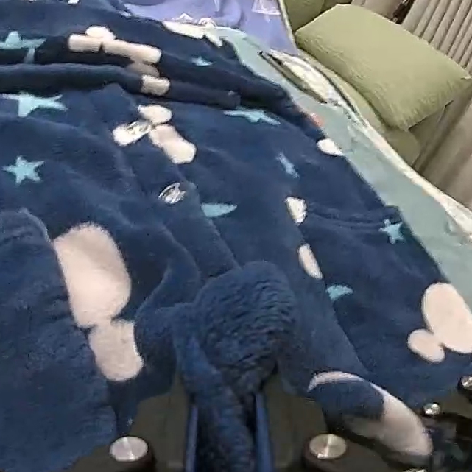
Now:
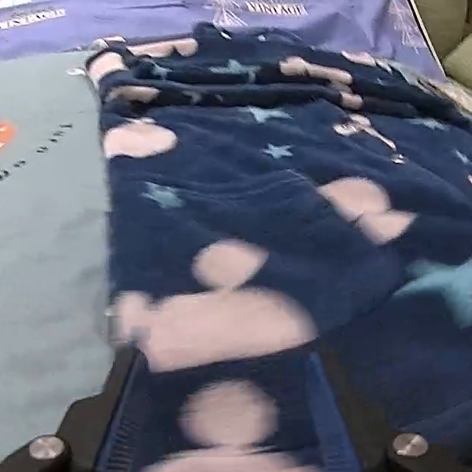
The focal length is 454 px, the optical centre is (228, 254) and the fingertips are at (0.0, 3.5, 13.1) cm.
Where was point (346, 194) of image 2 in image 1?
[82, 257]
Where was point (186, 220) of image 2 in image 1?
out of view
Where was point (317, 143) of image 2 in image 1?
[80, 158]
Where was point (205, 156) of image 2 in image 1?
out of view
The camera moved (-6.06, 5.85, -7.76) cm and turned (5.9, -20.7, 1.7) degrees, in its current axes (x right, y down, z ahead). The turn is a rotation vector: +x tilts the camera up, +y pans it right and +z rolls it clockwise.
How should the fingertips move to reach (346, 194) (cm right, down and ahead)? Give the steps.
In image 1: (82, 257)
Lens distortion: small
Corrected for the turn = (82, 257) rotated by (-5.9, 20.7, -1.7) degrees = (251, 305)
Parallax in y = 305 − 194 = 111 px
Pixels from centre = 305 − 254 = 51 px
Depth = (focal length × move down − pixels from centre × move ahead) / parallax = (454 × 5.85 − 51 × (-7.76)) / 111 = (2655.9 − (-395.76)) / 111 = 3051.66 / 111 = 27.5 cm
Right of the camera ≈ 7.4 cm
Down from the camera ≈ -3.7 cm
Offset = (right, down, depth) − fingertips = (7.4, -3.7, 27.5) − (0.0, 3.5, 13.1) = (7.4, -7.2, 14.4) cm
Is that point where the fingertips would close? no
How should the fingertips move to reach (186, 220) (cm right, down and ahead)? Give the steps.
In image 1: out of view, so can't triangulate
Depth by eye ≈ 24.0 cm
Right of the camera = (x − centre x) × depth / focal length = (186 − 228) × 24.0 / 454 = -2.2 cm
Down from the camera = (y − centre y) × depth / focal length = (220 − 254) × 24.0 / 454 = -1.8 cm
Offset = (right, down, depth) − fingertips = (-2.2, -1.8, 24.0) − (0.0, 3.5, 13.1) = (-2.2, -5.3, 10.9) cm
Is that point where the fingertips would close? no
